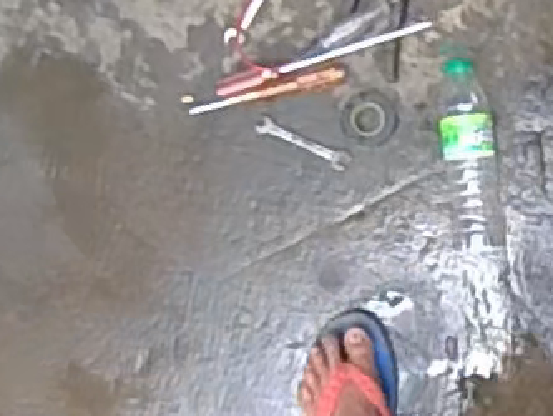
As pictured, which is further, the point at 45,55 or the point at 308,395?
the point at 45,55

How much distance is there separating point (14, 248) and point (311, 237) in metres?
0.364

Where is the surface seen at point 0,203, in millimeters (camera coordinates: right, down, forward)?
(-337, -5, 1280)

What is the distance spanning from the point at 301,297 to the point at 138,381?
22.2cm

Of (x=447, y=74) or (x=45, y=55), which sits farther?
(x=45, y=55)

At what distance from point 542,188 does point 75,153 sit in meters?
0.558

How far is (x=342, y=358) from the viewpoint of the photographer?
1137mm

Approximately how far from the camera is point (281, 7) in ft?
4.001

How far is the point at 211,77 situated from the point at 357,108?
0.180m

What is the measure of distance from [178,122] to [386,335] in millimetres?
355

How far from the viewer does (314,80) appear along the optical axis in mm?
1190

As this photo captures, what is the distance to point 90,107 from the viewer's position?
49.65 inches

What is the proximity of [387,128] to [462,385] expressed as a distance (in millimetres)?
306

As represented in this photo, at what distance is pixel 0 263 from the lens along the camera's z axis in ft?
4.151

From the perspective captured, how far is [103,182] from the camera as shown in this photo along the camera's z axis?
125.8 cm

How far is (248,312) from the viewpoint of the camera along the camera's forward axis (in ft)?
3.990

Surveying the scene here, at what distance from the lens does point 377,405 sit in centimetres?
113.3

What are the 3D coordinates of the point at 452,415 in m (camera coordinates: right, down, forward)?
(0.201, 0.237, 1.158)

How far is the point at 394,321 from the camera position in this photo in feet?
3.879

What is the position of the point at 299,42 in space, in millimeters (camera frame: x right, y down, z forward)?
(28, -194, 1208)
